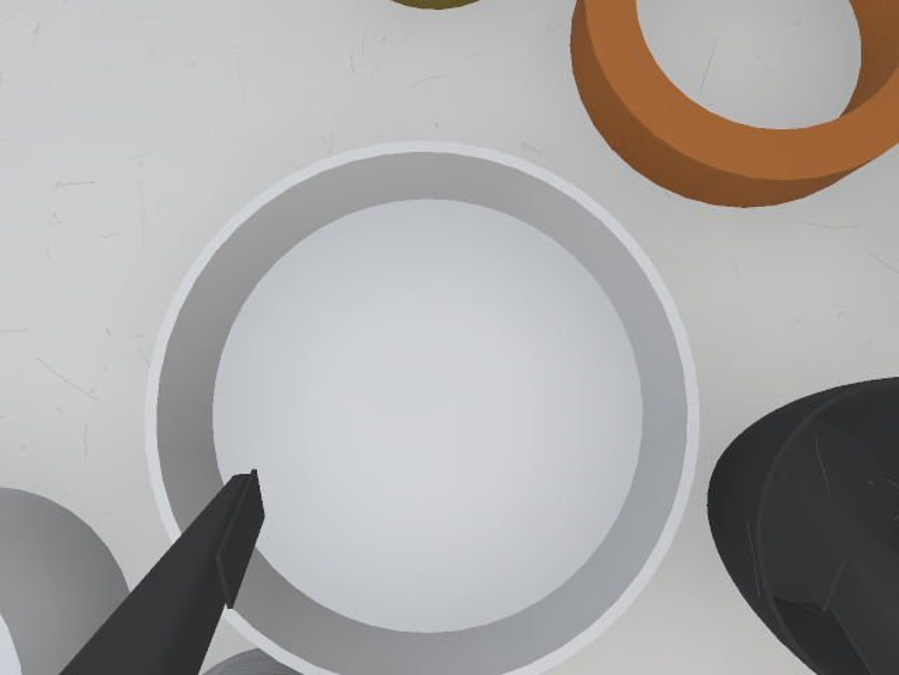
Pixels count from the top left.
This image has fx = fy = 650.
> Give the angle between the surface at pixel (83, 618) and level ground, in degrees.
90 deg
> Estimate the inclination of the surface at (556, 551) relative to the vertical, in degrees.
90 deg
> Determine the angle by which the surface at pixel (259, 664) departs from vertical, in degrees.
0 deg
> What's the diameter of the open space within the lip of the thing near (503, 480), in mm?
130 mm
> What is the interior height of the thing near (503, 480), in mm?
30 mm
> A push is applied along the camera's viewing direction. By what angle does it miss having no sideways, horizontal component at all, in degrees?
6 deg
